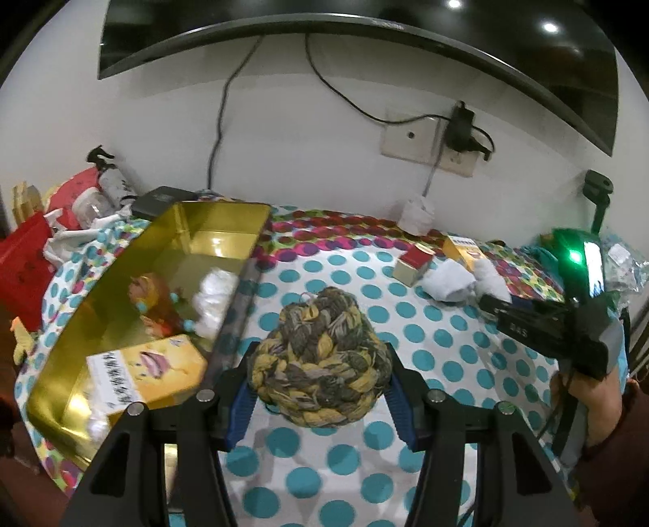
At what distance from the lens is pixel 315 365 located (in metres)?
0.078

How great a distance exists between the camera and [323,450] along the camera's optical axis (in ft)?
0.484

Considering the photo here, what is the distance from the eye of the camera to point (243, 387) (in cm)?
8.1

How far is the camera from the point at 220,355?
15.6 centimetres

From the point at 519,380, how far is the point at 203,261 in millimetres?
402

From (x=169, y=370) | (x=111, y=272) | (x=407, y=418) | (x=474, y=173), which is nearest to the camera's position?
(x=407, y=418)

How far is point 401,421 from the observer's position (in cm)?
7.3

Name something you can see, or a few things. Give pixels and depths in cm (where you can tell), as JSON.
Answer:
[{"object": "doll", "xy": [152, 302], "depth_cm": 16.3}, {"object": "gold tin", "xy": [162, 243], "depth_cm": 29.1}, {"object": "braided yellow-grey rope ball", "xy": [320, 360]}, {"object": "spray bottle", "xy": [109, 178]}, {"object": "yellow medicine box", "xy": [146, 377], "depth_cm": 12.4}]

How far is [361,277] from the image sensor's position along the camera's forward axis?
0.299 meters

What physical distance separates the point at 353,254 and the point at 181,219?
0.840 feet

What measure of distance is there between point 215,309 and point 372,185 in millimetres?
331

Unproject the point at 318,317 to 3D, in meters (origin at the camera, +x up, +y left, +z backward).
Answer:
(-0.014, 0.001, -0.088)

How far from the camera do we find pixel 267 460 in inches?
5.42

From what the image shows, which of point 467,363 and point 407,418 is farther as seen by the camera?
point 467,363

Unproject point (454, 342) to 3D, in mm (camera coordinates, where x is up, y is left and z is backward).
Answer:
(-67, -143, -232)

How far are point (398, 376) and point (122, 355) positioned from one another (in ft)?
0.567

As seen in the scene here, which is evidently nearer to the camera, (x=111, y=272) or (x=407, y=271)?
(x=111, y=272)

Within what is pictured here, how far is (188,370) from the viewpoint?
0.479 feet
